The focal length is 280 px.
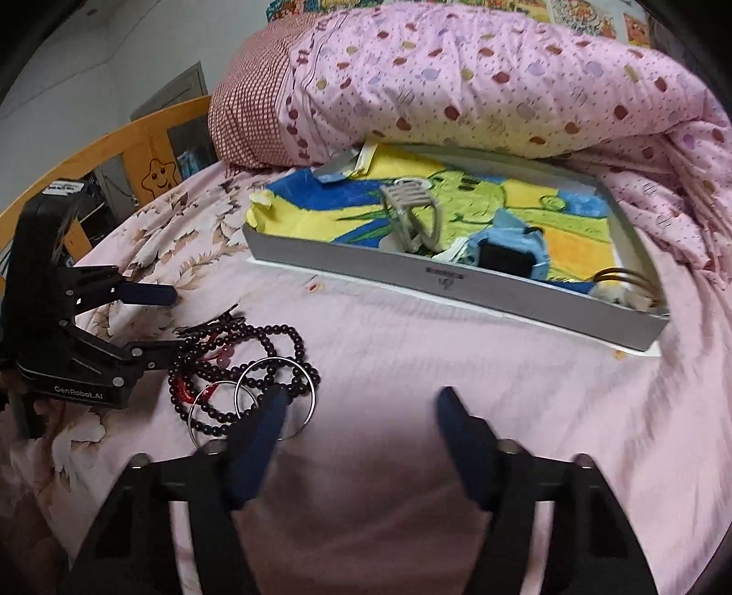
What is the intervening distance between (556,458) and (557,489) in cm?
4.9

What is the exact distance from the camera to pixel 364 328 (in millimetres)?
165

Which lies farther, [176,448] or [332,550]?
[176,448]

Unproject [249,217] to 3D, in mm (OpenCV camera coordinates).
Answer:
(-100, -90, 226)

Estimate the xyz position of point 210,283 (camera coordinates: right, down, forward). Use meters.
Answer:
(-0.134, -0.032, 0.224)

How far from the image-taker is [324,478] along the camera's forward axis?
108 mm

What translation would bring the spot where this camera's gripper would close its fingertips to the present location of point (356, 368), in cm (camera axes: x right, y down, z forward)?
(-0.4, -1.1, 1.8)

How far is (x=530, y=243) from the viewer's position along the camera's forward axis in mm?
138

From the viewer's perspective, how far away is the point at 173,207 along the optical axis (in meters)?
0.370

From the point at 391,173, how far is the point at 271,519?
0.367 metres

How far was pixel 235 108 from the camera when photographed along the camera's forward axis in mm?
334

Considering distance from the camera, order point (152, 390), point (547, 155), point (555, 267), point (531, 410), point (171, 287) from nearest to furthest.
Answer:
point (531, 410) < point (152, 390) < point (555, 267) < point (171, 287) < point (547, 155)

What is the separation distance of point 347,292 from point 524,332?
11.6cm

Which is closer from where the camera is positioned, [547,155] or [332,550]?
[332,550]

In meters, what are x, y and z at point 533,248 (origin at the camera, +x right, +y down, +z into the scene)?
(0.099, -0.040, 0.136)

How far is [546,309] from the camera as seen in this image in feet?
0.454

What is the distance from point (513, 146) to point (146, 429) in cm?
41.5

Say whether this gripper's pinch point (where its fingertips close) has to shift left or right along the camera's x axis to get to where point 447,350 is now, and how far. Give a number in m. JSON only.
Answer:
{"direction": "right", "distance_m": 0.045}

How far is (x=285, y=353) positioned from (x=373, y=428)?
0.069 meters

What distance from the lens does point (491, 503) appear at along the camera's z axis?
0.197ft

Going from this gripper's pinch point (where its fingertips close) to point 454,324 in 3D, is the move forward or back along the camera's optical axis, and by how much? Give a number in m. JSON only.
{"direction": "forward", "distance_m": 0.029}

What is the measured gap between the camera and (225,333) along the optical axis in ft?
0.577

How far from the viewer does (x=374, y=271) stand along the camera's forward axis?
184 millimetres

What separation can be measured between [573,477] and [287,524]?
109 mm

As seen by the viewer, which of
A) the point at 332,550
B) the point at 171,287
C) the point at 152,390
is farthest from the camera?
the point at 171,287

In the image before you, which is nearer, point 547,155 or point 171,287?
point 171,287

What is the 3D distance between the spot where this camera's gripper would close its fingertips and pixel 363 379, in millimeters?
14
